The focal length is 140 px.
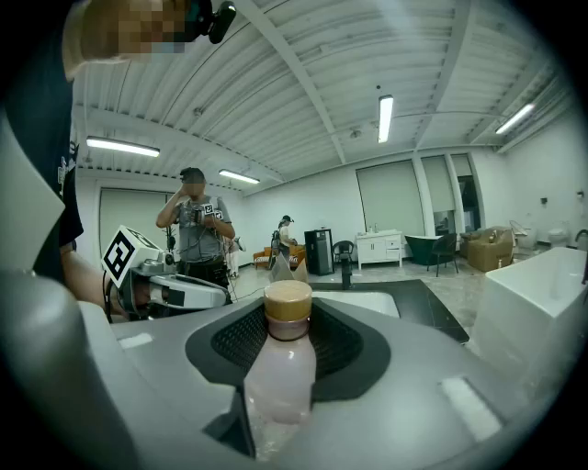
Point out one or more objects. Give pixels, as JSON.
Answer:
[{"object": "bottle", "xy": [279, 372]}]

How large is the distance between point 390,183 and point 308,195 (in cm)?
228.9

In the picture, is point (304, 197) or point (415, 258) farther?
point (304, 197)

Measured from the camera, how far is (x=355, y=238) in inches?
137.87

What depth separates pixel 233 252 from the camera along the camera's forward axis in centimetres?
346.4

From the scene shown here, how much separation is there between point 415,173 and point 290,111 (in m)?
3.258

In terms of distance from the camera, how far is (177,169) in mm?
2547

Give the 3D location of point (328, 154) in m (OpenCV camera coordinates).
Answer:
(0.861, -1.957, 3.104)

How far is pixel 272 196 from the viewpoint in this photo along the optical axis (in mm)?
4591

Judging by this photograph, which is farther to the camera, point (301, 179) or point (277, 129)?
point (301, 179)

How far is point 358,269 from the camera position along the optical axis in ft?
9.786

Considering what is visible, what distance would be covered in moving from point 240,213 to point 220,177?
1.617 meters

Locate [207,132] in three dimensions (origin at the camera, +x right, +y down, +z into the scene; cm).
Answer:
(-139.6, -164.0, 173.6)

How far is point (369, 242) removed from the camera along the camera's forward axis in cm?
285.7

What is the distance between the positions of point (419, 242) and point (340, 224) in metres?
1.955

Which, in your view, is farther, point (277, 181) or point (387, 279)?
point (277, 181)

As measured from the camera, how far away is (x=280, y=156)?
298.4cm

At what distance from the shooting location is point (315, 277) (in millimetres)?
2939
